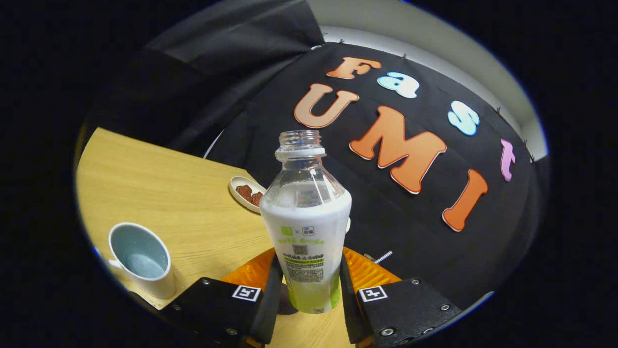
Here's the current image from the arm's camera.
### Tell me the distance from the viewpoint to pixel [228, 279]. [meters] Digits only.
0.076

### How much deeper does the small white oval dish near [247, 193] sit in the image than the thin white stick near [383, 257], in meters? Digits only.
0.144

### How far would I have to move to get from the thin white stick near [383, 257] to the wooden table near [179, 195] in a straight line, in meters? Digits only.
0.578

